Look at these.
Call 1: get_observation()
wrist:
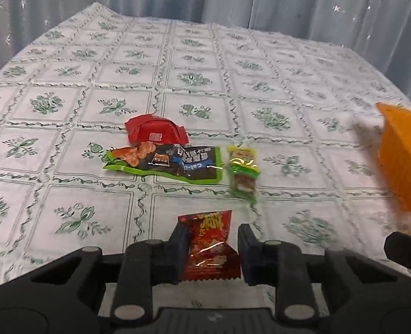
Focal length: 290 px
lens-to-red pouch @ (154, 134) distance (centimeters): 29.6
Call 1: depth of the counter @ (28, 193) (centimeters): 23.4
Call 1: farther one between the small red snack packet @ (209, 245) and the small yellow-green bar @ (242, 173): small yellow-green bar
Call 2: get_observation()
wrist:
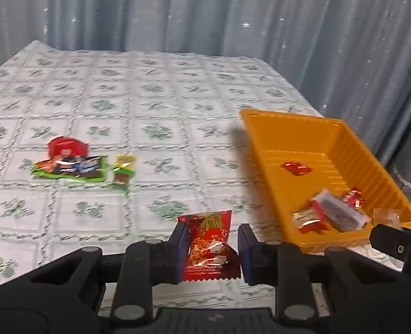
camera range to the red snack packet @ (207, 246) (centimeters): 13.6
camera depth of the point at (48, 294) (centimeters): 6.3
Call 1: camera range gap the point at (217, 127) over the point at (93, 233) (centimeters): 12.7
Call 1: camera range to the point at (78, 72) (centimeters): 40.0
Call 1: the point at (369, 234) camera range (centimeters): 25.0
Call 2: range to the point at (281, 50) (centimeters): 100.0
